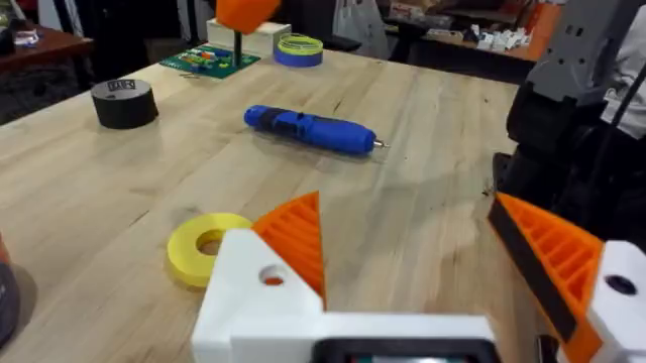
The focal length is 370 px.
The range from the camera to the surface at column 133, row 121 is 56 centimeters.
Ranking the surface at column 398, row 343 and the surface at column 242, row 199 by depth, the farther comes out as the surface at column 242, row 199.
Between the surface at column 248, row 146 and the surface at column 179, row 184, the one that comes first in depth is the surface at column 179, row 184.
The scene depth at the surface at column 436, row 171 is 53 centimeters.
The surface at column 307, row 325 has a depth from the camera of 10 centimeters.
In the real scene, the surface at column 179, row 184 and the surface at column 242, row 199 are separated by 9 centimeters, point to point.
